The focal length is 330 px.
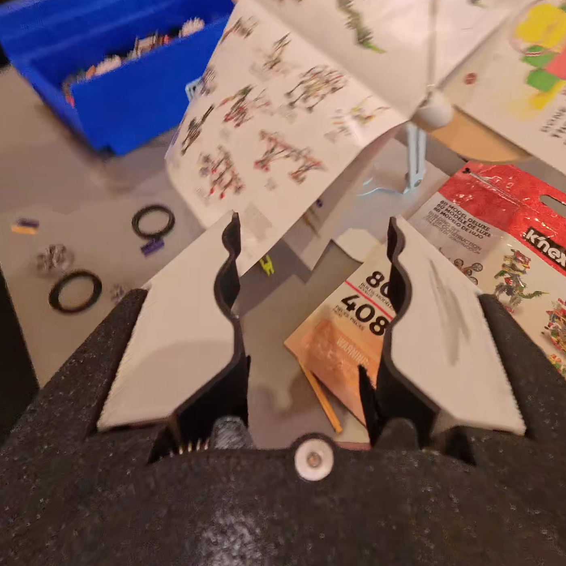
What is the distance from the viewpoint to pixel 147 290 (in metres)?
0.10

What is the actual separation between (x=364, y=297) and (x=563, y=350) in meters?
0.18

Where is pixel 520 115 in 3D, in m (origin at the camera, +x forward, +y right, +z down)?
(0.163, 0.135, -0.095)

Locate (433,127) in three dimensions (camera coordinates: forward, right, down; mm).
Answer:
(193, 98, -102)

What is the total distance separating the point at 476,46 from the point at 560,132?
0.07 m

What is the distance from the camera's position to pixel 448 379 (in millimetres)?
67

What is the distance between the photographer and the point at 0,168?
430mm

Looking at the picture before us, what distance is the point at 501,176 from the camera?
359 mm

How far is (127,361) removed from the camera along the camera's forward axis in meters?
0.08

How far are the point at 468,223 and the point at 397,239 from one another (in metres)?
0.28

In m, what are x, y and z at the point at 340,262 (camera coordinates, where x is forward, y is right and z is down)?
(0.336, 0.062, -0.023)

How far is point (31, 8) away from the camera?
419mm

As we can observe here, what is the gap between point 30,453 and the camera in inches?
2.50

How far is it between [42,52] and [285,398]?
0.55 metres

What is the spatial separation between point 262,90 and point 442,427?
0.770ft

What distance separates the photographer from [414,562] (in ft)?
0.14

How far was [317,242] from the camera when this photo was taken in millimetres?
271
